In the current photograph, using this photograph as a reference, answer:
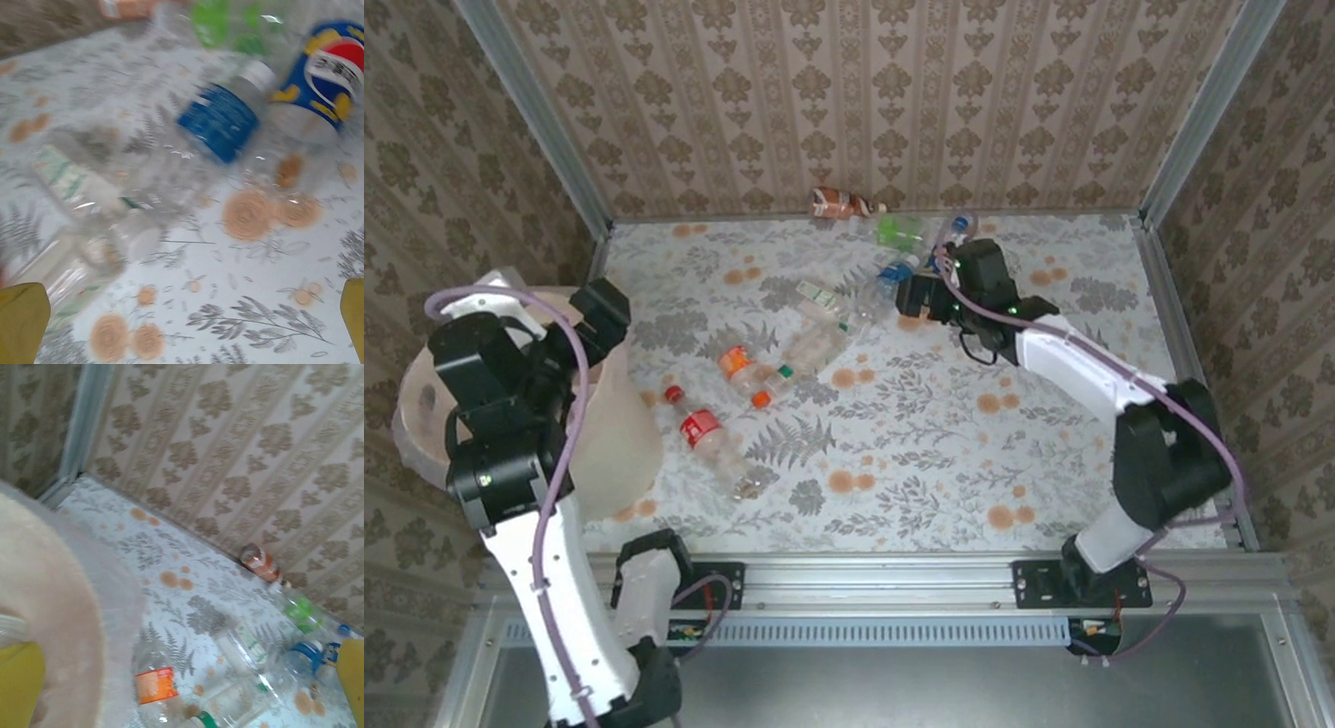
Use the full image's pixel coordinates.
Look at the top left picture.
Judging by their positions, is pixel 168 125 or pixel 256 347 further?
pixel 168 125

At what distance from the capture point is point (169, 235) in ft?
0.94

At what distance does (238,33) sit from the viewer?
0.922 ft

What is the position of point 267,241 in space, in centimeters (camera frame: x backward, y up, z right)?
(-24.4, -5.0, 7.2)

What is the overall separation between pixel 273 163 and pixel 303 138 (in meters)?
0.04

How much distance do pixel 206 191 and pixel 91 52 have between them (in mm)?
293

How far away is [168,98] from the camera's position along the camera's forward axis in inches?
13.47

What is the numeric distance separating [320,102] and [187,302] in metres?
0.19

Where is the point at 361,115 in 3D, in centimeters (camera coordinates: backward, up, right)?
(-24.5, 5.7, 15.3)

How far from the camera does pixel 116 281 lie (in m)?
0.29

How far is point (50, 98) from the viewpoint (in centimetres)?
43.9

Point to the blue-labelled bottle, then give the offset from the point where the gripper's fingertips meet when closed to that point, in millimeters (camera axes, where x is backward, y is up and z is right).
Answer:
(219, 122), offset (-139, 82, 25)

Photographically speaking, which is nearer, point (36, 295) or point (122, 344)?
point (36, 295)

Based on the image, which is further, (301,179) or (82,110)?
(82,110)

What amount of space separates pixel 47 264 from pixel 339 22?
0.31 metres

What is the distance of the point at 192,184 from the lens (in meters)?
0.29

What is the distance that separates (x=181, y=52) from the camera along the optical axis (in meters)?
0.36

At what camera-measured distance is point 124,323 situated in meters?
0.28
